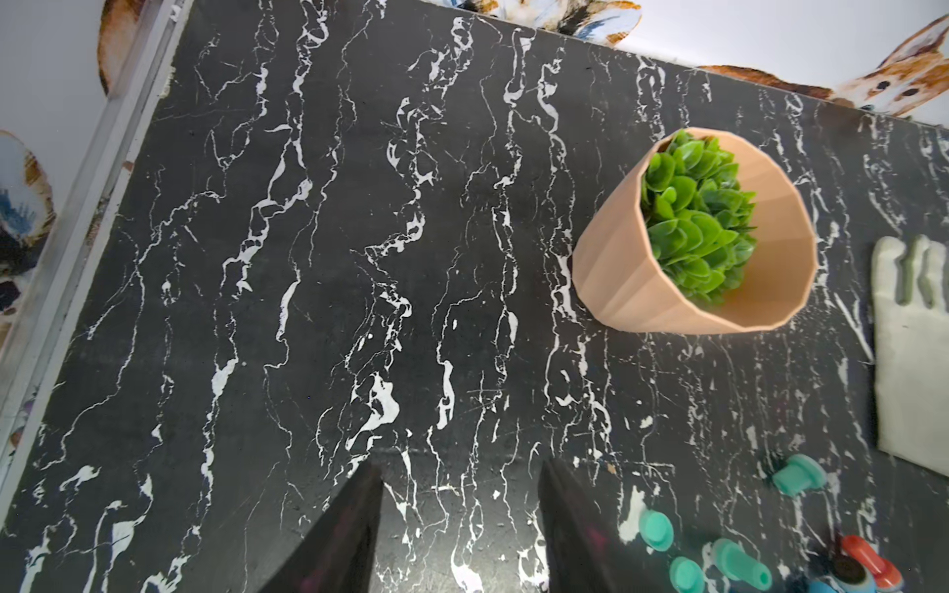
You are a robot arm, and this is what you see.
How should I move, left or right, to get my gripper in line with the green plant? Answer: Right.
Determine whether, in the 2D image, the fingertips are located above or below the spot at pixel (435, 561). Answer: Above.
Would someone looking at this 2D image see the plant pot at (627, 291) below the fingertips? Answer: No.
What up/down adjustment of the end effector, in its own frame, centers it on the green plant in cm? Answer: 4 centimeters up.
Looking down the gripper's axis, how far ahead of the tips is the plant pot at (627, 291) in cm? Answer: 14 centimeters.
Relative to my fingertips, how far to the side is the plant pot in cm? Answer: 11 centimeters right.
